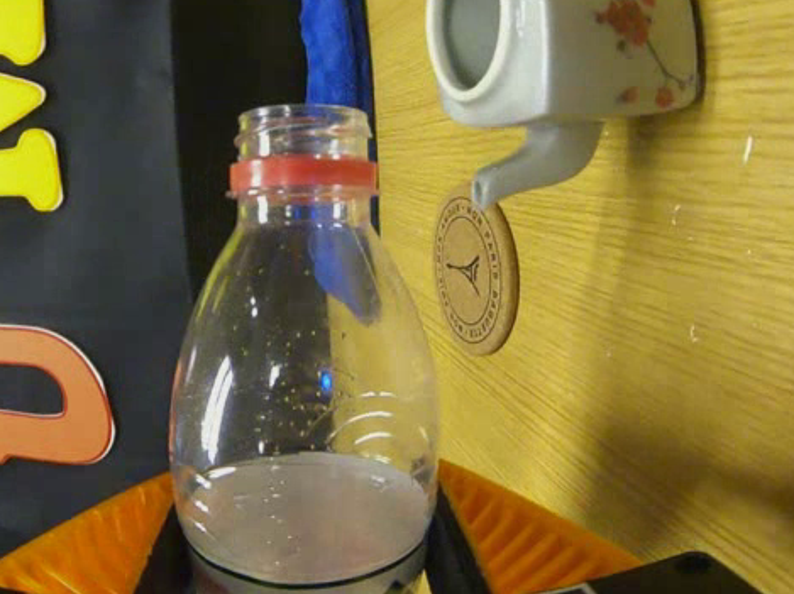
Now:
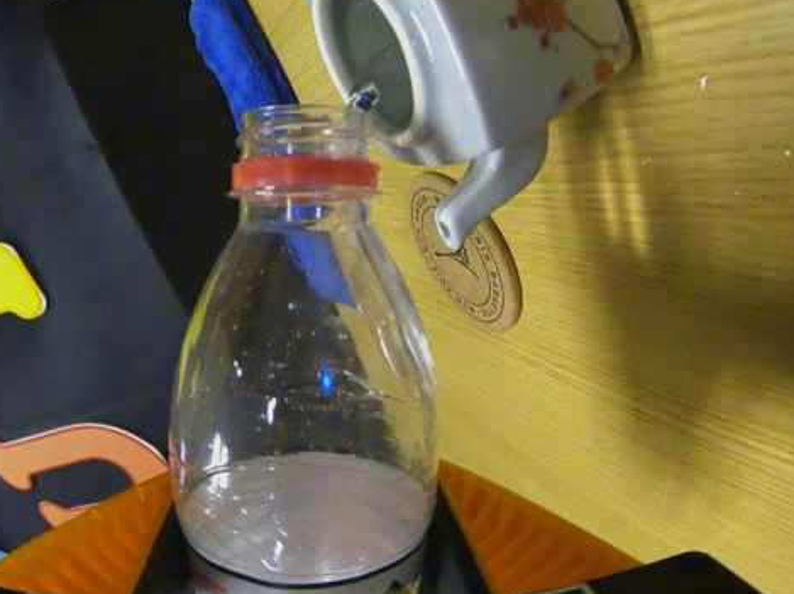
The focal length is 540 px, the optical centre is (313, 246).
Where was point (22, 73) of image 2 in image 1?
out of view
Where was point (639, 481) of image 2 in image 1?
hidden
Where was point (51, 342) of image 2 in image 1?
[50, 240]
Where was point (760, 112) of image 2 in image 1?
[791, 175]
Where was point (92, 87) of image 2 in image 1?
[192, 20]
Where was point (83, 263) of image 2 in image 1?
[112, 175]
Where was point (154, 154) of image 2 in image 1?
[222, 101]
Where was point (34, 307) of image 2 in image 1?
[49, 200]
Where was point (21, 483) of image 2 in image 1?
out of view
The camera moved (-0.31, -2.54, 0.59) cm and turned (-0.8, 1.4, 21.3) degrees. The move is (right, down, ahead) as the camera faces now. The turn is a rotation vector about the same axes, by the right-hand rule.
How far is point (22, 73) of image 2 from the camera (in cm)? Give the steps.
Same point in image 1: out of view, so can't triangulate
Estimated depth ≈ 49.8 cm
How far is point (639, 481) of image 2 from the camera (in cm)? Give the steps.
Same point in image 1: hidden, so can't triangulate
Estimated depth ≈ 19.0 cm
